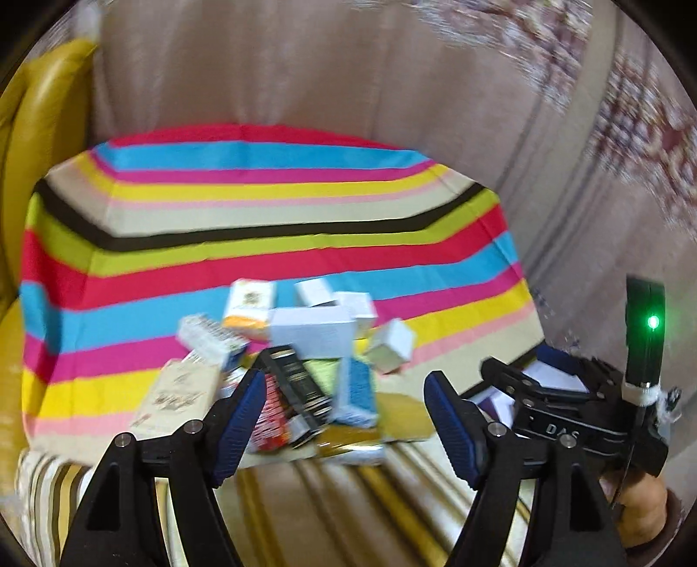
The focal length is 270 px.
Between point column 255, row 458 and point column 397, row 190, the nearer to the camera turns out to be point column 255, row 458.
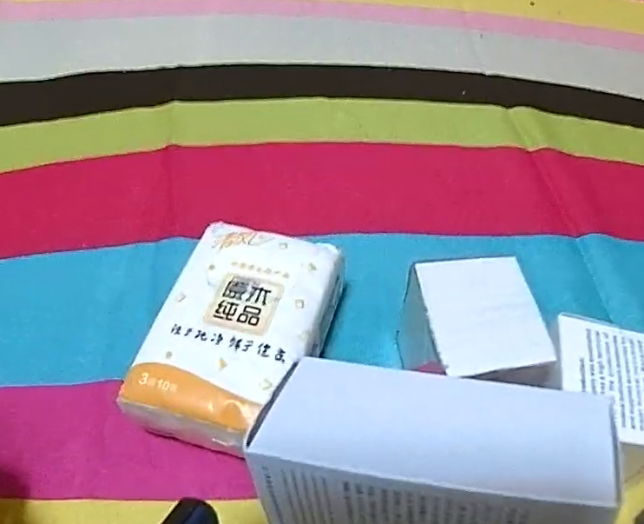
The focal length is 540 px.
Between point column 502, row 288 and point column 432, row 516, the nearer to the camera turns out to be point column 432, row 516.
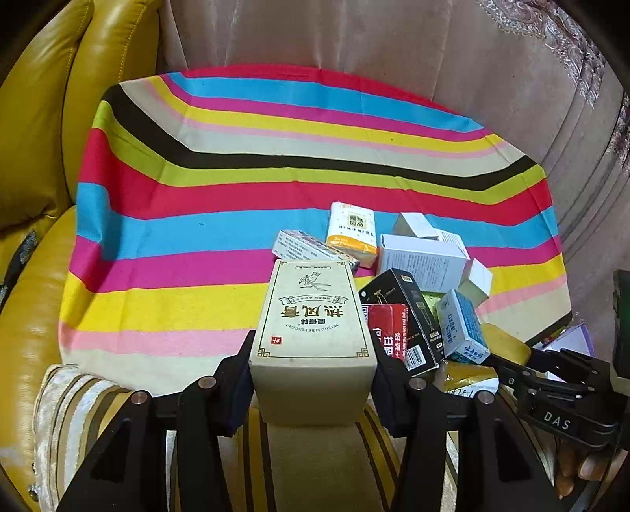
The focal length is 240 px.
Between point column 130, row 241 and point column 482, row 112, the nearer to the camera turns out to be point column 130, row 241.
